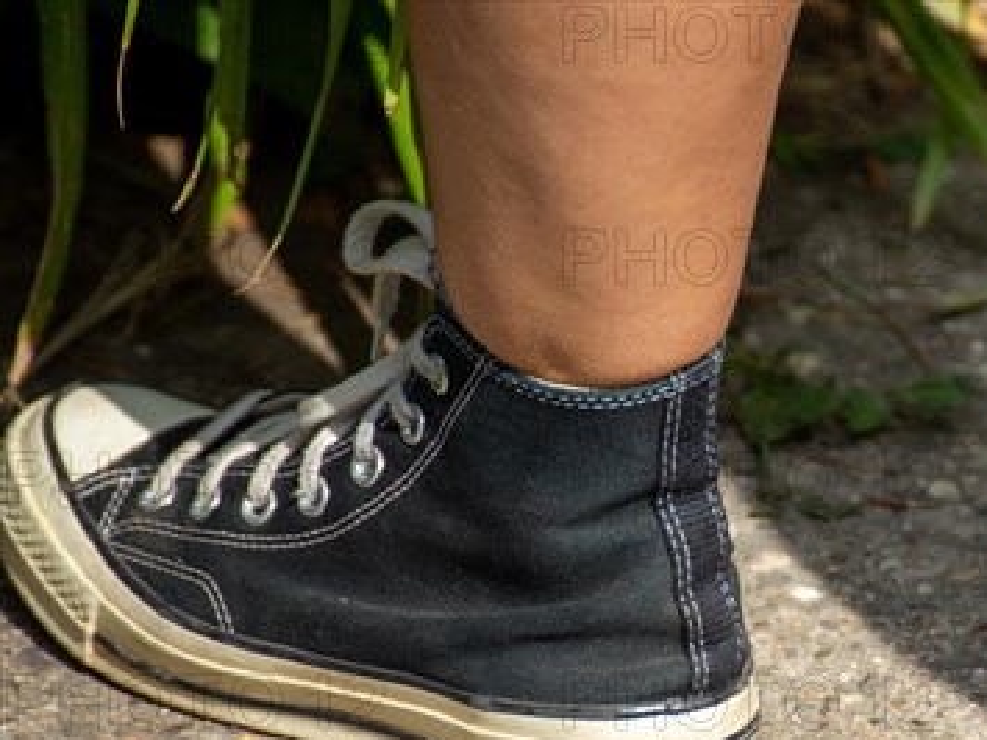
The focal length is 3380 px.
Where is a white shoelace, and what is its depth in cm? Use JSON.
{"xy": [329, 404], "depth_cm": 108.4}
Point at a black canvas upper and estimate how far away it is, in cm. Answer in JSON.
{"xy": [471, 546], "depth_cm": 103.9}
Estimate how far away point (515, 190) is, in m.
0.953
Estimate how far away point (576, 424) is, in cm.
100.1
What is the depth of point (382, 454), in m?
1.055
